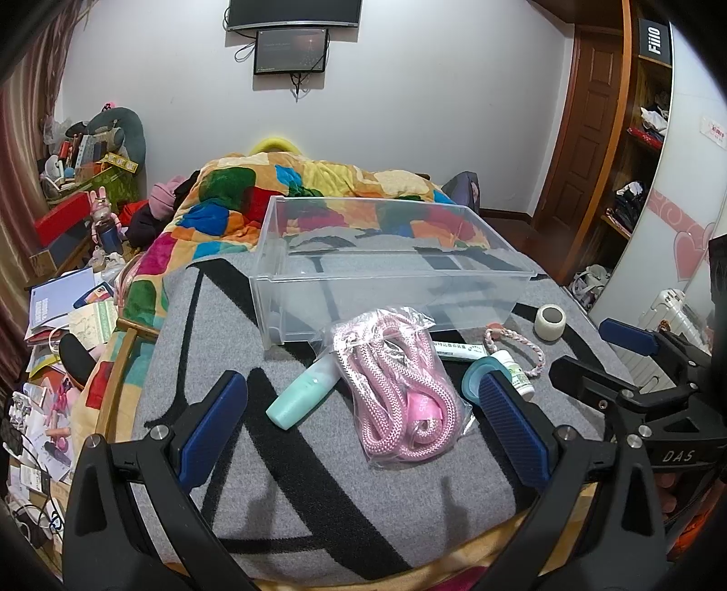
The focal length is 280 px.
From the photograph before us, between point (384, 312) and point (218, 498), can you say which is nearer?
point (218, 498)

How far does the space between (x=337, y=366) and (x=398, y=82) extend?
177.7 cm

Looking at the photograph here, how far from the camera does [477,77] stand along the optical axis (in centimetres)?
134.5

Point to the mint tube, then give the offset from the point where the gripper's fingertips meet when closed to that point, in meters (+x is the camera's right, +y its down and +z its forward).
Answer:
(302, 393), offset (-0.042, 0.035, 0.054)

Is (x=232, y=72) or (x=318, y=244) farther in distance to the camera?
(x=232, y=72)

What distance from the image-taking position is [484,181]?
1.931 metres

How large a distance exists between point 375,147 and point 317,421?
1772 mm

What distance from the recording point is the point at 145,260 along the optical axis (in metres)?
0.469

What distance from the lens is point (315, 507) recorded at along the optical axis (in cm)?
13.2

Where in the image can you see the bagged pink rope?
(398, 382)

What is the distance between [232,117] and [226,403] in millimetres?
1747

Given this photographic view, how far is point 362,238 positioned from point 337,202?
5.9 centimetres

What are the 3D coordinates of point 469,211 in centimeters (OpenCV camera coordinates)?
(13.9, -10.9, 33.9)

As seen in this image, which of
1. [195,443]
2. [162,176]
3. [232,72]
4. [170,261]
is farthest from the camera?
[162,176]

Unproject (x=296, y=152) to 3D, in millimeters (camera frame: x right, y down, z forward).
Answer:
(-405, -861, 1512)

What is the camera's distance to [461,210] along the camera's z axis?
349 millimetres

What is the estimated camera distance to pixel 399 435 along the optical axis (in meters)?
0.158

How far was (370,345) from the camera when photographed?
0.200 meters

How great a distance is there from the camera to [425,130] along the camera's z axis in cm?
159.1
